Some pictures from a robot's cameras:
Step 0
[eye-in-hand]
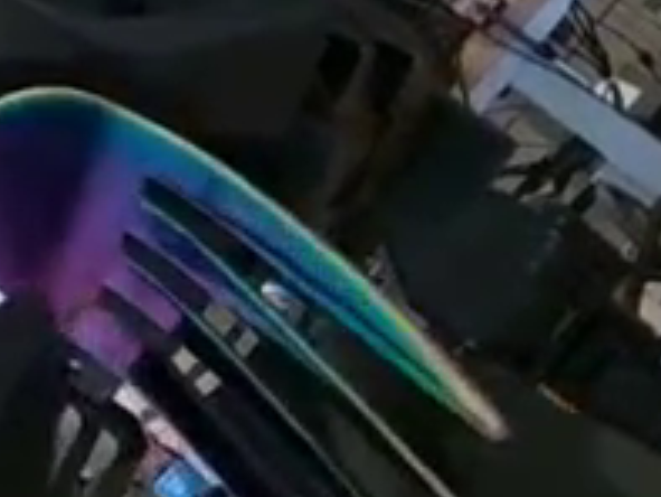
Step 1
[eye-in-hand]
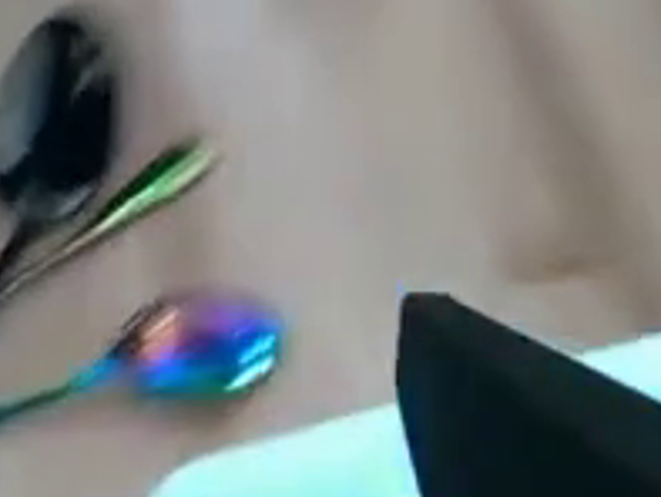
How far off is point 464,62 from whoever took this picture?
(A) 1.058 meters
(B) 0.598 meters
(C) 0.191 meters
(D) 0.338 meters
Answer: (D) 0.338 meters
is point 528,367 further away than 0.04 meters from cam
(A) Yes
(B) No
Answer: (A) Yes
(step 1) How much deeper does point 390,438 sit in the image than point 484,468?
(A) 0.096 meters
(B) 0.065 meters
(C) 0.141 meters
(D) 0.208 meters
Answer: (C) 0.141 meters
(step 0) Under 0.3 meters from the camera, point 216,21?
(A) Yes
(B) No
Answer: (A) Yes
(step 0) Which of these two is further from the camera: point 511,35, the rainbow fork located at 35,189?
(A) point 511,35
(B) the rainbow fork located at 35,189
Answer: (A) point 511,35
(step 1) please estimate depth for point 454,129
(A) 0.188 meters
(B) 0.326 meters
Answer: (B) 0.326 meters
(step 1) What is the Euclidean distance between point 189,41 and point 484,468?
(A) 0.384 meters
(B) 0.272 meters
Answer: (B) 0.272 meters
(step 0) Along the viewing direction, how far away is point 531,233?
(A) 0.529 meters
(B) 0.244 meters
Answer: (A) 0.529 meters
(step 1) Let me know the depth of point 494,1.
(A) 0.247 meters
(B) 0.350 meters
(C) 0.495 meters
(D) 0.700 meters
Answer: (B) 0.350 meters
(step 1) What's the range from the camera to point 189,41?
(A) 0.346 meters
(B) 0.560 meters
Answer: (A) 0.346 meters
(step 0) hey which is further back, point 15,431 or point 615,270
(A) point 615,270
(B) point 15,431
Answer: (A) point 615,270
